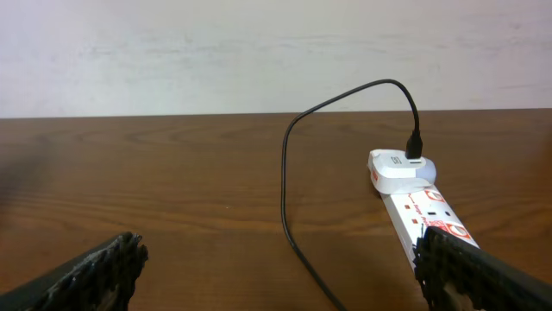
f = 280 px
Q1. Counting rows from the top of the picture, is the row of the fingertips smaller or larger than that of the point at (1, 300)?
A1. The row number is smaller for the fingertips.

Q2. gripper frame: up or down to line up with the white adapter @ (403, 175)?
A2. It's down.

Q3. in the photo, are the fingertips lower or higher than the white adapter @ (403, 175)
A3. In the photo, the fingertips appear lower than the white adapter @ (403, 175).

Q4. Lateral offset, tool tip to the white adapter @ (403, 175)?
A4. About 14.7 cm right, I think.

